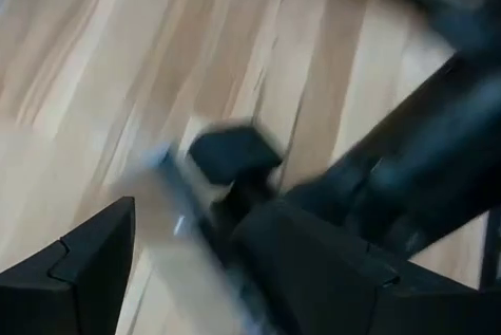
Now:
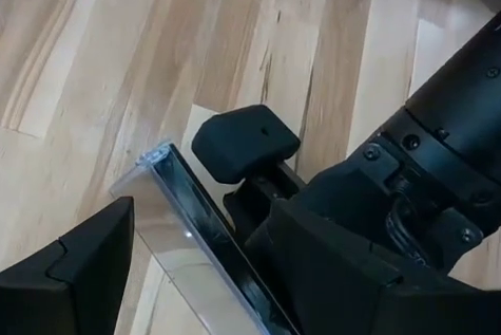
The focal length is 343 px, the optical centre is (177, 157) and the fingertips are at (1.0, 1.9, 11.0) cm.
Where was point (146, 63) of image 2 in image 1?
[151, 75]
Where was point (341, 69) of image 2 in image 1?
[329, 92]
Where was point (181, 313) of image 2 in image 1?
[167, 305]
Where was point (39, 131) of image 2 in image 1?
[51, 128]
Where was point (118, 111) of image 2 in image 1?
[123, 115]
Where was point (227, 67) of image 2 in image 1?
[225, 82]
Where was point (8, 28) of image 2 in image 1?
[31, 32]
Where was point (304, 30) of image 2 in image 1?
[297, 55]
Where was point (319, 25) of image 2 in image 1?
[311, 53]
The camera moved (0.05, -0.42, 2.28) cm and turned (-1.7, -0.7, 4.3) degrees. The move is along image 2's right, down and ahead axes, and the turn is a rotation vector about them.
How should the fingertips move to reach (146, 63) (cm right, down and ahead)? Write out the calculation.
Same point in image 1: (151, 75)
Lens distortion: small
Without the rotation = (151, 75) rotated by (1.7, 0.7, -4.3) degrees = (149, 66)
Shift in x = 149 - 146 = 3 px, too small to triangulate
Depth ≈ 23.8 cm
Right of the camera = (x - centre x) · depth / focal length = (146 - 177) · 23.8 / 343 = -2.2 cm
Down from the camera = (y - centre y) · depth / focal length = (63 - 157) · 23.8 / 343 = -6.5 cm
Offset = (right, down, depth) - fingertips = (-2.2, -6.5, 23.8) - (1.0, 1.9, 11.0) = (-3.2, -8.4, 12.8) cm
Is that point where the fingertips would close? no
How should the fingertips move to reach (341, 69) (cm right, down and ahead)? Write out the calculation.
Same point in image 1: (329, 92)
Lens distortion: small
Without the rotation = (329, 92) rotated by (1.7, 0.7, -4.3) degrees = (329, 69)
Shift in x = 329 - 341 = -12 px
Pixels from centre = 329 - 177 = 152 px
Depth = (focal length · move right - pixels from centre · move ahead) / shift = (343 · 0.05 - 152 · 2.28) / (-12) = (17.15 - 346.56) / (-12) = -329.41 / (-12) = 27.5 cm
Right of the camera ≈ 13.3 cm
Down from the camera ≈ -7.1 cm
Offset = (right, down, depth) - fingertips = (13.3, -7.1, 27.5) - (1.0, 1.9, 11.0) = (12.3, -9.0, 16.5) cm
Is that point where the fingertips would close? no
